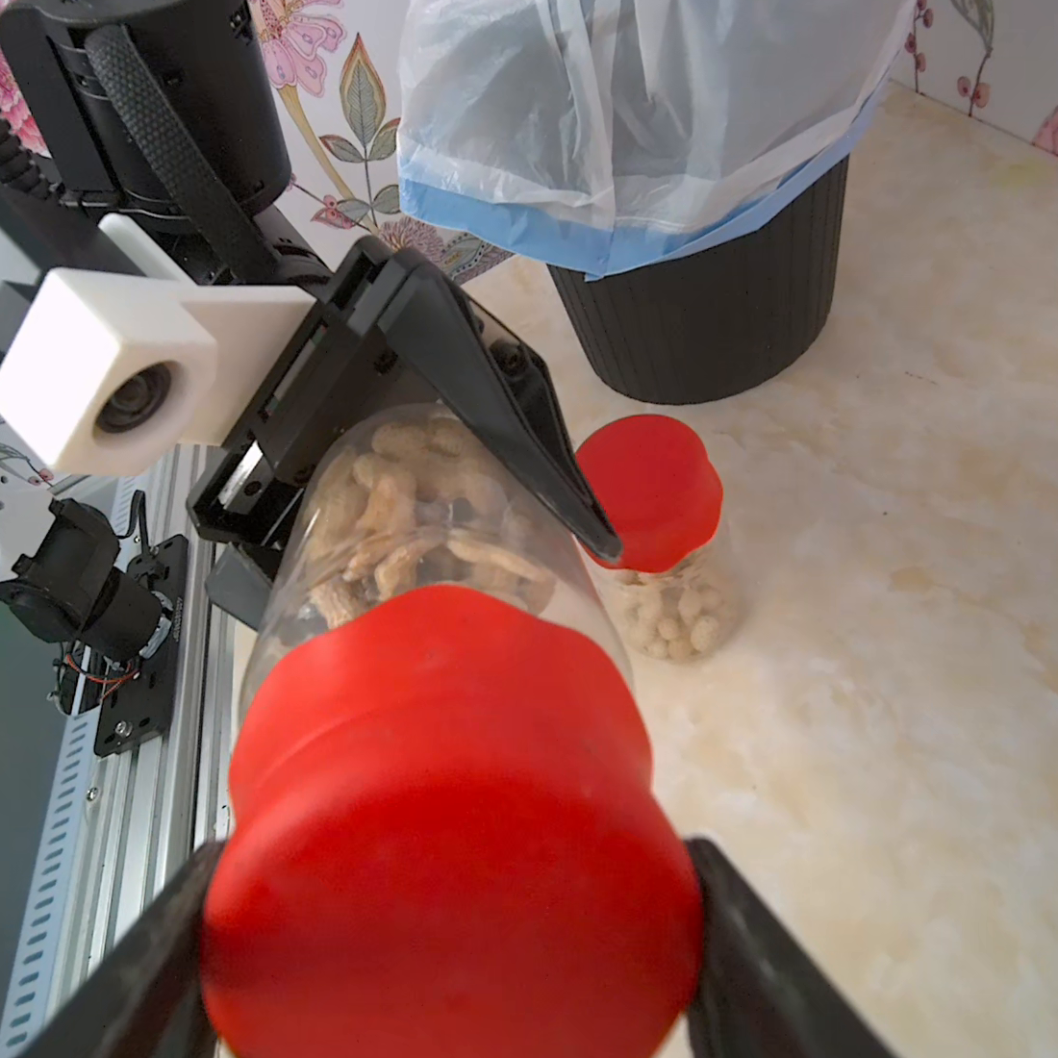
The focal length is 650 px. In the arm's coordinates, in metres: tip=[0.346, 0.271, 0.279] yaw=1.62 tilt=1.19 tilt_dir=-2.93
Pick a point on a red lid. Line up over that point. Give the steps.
Red lid: pixel (647, 466)
Where the gripper would land: (454, 889)
Offset right in the image ≈ 0.041 m
Offset up in the image ≈ 0.190 m
Image right, in the arm's axes = (cos(yaw), sin(yaw)) = (cos(1.62), sin(1.62)) = (-0.049, 0.999)
Image up, in the arm's axes = (-sin(yaw), cos(yaw)) = (-0.999, -0.049)
Move = offset right · image right + offset up · image up = 0.041 · (-0.049, 0.999) + 0.190 · (-0.999, -0.049) = (-0.192, 0.032) m
New position = tip + move = (0.346, 0.271) + (-0.192, 0.032) = (0.154, 0.303) m
Length of the move = √((-0.192)² + 0.032²) = 0.195 m
Lined up to begin with (within 0.02 m)? 0.195 ≥ 0.02, so no
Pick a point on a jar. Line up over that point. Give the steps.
Jar: pixel (698, 595)
Where the gripper would land: (454, 889)
Offset right in the image ≈ 0.052 m
Offset up in the image ≈ 0.175 m
Image right, in the arm's axes = (cos(yaw), sin(yaw)) = (cos(1.62), sin(1.62)) = (-0.049, 0.999)
Image up, in the arm's axes = (-sin(yaw), cos(yaw)) = (-0.999, -0.049)
Move = offset right · image right + offset up · image up = 0.052 · (-0.049, 0.999) + 0.175 · (-0.999, -0.049) = (-0.177, 0.043) m
New position = tip + move = (0.346, 0.271) + (-0.177, 0.043) = (0.169, 0.314) m
Length of the move = √((-0.177)² + 0.043²) = 0.182 m
Lined up to begin with (within 0.02 m)? 0.182 ≥ 0.02, so no
